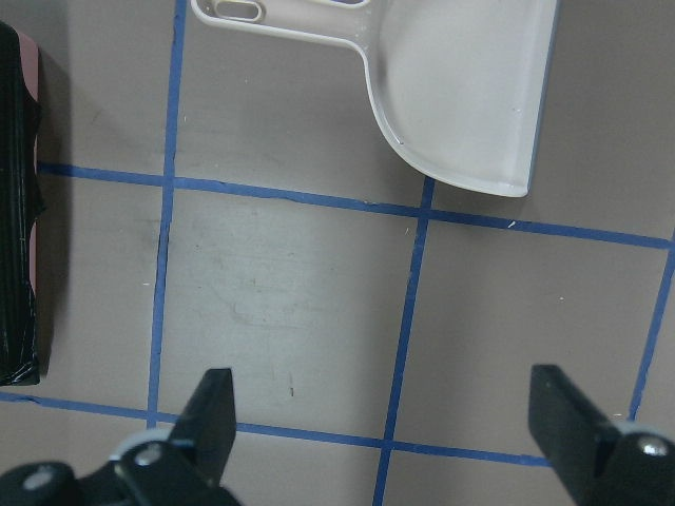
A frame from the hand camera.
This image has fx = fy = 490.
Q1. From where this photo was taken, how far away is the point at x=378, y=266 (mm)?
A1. about 466mm

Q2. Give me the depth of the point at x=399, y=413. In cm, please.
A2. about 49.1cm

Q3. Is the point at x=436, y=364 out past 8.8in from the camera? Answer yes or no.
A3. yes

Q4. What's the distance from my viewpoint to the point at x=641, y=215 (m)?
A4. about 0.455m

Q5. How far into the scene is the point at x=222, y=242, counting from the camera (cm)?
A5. about 46.3cm

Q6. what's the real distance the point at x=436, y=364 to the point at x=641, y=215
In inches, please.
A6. about 9.3in

